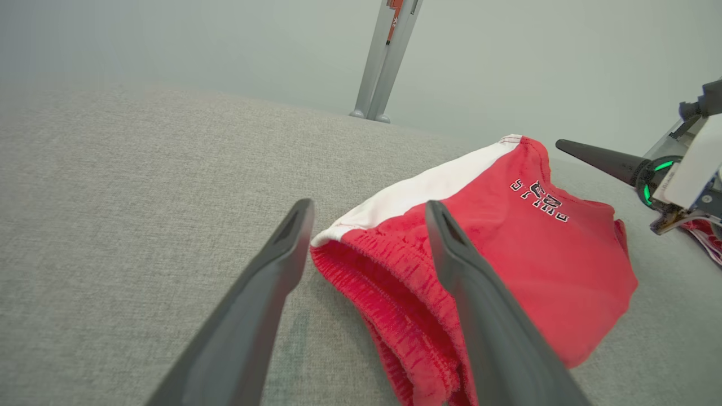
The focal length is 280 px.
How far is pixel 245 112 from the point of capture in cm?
29.1

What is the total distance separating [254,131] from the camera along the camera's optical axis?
0.875 ft

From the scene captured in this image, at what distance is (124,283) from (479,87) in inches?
29.26

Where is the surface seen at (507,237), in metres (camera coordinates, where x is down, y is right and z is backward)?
(0.036, 0.123, -0.228)

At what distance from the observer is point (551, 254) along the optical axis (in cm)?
22.3

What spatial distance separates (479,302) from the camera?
0.221 ft

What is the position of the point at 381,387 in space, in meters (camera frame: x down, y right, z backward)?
(0.097, 0.010, -0.135)

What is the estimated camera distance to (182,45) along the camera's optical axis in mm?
536

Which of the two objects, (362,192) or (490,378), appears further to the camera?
(362,192)

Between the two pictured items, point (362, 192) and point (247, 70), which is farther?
point (247, 70)

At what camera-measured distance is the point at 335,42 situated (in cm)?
57.0

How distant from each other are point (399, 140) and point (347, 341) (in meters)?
0.243

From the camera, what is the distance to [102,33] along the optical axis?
501 millimetres

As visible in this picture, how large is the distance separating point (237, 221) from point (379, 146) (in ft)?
0.584

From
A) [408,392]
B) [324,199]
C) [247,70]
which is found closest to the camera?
[408,392]

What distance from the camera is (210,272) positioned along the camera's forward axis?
15.4 centimetres

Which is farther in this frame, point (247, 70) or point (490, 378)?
point (247, 70)

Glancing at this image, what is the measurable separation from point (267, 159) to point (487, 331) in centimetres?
21.5

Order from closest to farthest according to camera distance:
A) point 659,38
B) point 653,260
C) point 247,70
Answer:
point 653,260 < point 247,70 < point 659,38

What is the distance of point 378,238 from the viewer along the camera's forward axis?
137 millimetres

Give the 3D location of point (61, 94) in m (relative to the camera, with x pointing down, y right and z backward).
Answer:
(-0.095, -0.287, -0.247)

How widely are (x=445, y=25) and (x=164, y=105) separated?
0.551m

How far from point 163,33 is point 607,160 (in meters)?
0.729
